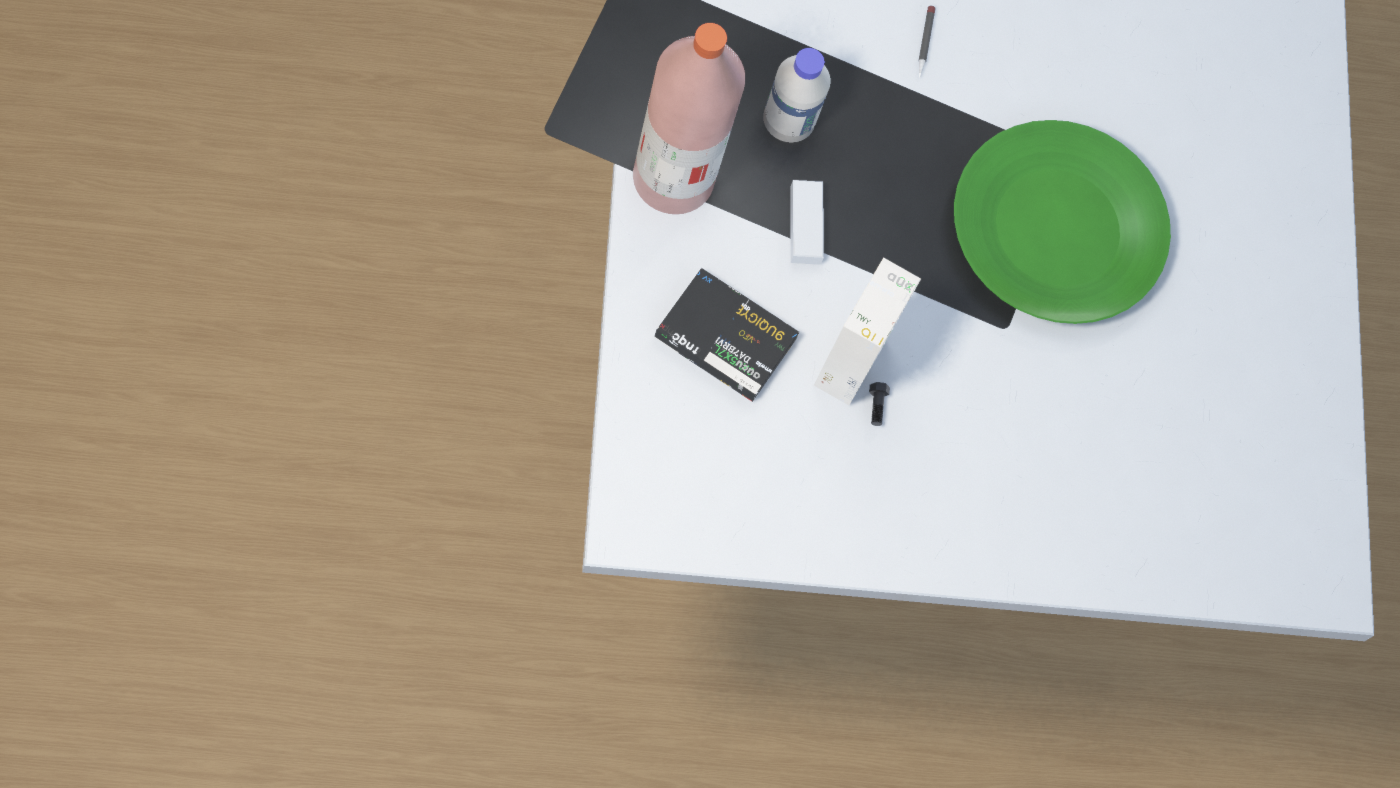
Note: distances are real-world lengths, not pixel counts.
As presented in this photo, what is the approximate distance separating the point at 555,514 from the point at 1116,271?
1057 mm

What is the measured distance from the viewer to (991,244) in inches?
97.30

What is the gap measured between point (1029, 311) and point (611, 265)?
1.459 ft

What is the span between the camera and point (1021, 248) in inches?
97.58

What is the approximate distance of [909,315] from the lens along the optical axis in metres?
2.440

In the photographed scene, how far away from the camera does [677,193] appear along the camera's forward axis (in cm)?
239.6

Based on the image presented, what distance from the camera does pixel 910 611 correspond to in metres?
3.270

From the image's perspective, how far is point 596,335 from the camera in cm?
335.3

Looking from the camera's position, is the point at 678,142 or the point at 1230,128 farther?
the point at 1230,128

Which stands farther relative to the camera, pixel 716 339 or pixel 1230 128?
pixel 1230 128

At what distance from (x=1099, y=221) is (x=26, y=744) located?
1582 millimetres

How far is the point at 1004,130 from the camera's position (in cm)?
250.3

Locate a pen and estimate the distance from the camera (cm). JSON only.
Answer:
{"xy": [926, 38], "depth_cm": 254.6}

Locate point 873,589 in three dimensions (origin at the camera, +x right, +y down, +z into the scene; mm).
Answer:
(176, 198, 2333)

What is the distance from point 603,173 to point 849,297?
3.518ft

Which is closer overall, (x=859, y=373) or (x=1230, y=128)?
(x=859, y=373)

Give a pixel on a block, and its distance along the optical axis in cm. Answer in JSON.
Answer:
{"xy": [806, 222], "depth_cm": 243.8}

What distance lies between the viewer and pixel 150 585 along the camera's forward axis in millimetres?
3148

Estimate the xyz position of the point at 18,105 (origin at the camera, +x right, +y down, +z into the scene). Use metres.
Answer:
(-0.996, -0.422, 3.362)
